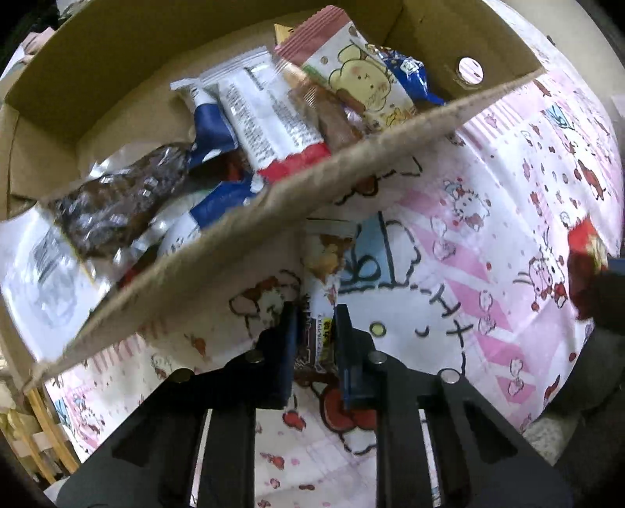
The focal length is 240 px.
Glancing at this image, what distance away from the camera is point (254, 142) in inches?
3.93

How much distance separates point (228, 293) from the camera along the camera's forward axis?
120 millimetres

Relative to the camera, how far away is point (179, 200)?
103 mm

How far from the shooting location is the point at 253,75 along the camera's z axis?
10.2cm

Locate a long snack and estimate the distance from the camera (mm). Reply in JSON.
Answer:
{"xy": [317, 297], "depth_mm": 111}

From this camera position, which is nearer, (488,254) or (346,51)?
(346,51)

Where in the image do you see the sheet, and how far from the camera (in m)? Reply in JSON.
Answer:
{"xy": [488, 219], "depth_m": 0.124}

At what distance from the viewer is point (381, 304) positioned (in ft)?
0.392

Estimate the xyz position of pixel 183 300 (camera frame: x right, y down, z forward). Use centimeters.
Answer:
(-7.3, 2.8, 11.9)

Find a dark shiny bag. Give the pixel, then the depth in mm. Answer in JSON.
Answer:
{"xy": [117, 203], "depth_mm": 82}

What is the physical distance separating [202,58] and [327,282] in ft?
0.620

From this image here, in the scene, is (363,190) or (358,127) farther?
(363,190)

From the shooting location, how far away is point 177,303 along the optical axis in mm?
119

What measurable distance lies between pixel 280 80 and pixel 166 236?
0.318 ft

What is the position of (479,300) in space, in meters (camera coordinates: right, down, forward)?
(0.097, 0.029, 0.115)

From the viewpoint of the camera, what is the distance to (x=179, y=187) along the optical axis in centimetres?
10.3

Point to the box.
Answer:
(234, 231)

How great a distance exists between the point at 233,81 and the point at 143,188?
7.2 cm

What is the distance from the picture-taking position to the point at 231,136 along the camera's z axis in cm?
9.9

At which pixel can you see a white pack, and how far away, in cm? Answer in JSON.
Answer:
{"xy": [270, 125], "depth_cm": 10.1}

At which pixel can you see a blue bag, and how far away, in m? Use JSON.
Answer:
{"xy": [406, 74], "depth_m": 0.094}

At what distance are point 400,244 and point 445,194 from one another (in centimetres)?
4.7
